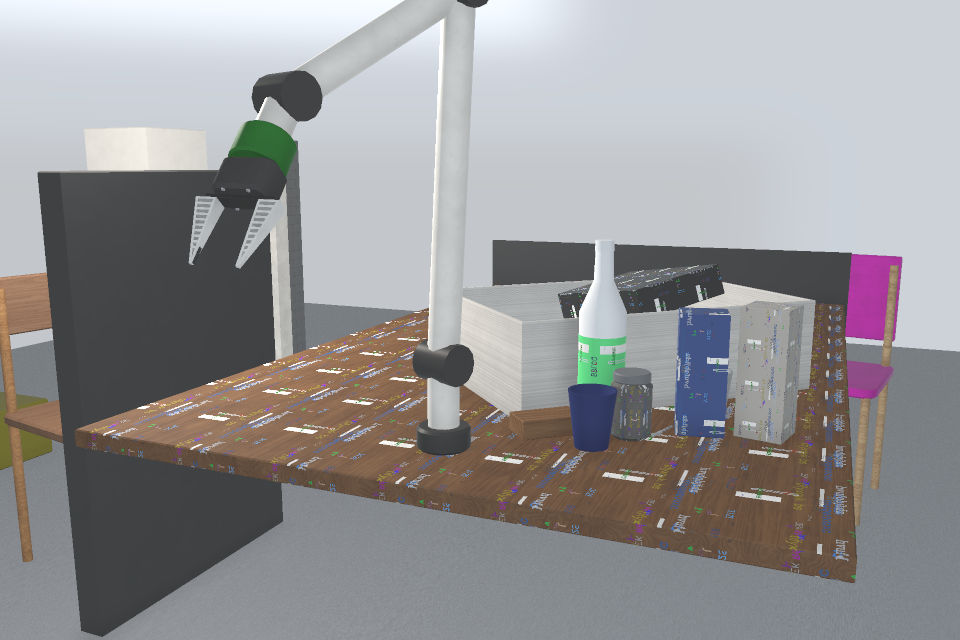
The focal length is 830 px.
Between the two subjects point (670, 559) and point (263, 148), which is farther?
point (670, 559)

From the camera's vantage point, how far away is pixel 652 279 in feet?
5.083

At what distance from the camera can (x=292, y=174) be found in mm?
4007

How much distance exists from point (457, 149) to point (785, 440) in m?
0.665

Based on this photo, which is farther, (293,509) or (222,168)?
(293,509)

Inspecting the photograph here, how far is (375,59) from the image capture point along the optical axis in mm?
1095

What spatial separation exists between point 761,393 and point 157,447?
92.5 cm

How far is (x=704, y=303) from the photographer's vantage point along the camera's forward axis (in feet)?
6.065

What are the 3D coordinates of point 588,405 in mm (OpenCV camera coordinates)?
(158, 124, 1205)

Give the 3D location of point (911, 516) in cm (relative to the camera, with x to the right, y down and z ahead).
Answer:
(145.2, 66.1, 279.0)

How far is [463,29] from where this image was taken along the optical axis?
1.139 metres

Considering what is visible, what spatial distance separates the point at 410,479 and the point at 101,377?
1217mm

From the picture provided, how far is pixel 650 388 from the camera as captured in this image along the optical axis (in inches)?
49.73

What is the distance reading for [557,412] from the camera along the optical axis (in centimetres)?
132.0

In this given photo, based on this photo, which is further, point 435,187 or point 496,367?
point 496,367

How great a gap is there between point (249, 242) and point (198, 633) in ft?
4.956

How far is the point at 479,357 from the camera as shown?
4.961 feet
